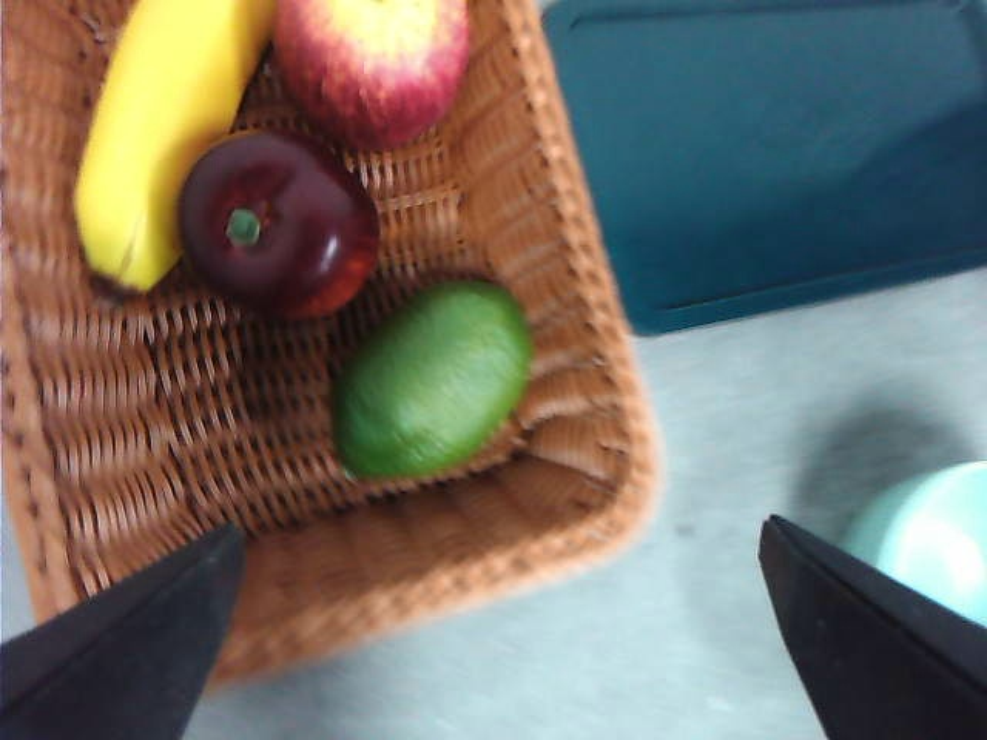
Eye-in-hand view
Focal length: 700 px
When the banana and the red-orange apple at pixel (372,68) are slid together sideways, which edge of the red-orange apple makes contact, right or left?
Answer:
left
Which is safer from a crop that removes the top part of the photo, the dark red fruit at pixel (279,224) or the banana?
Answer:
the dark red fruit
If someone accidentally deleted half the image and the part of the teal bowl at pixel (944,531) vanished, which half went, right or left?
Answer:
right
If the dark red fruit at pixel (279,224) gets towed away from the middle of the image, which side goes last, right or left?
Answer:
right
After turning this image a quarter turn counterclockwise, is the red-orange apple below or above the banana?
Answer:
above
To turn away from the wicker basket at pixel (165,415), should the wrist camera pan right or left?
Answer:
right
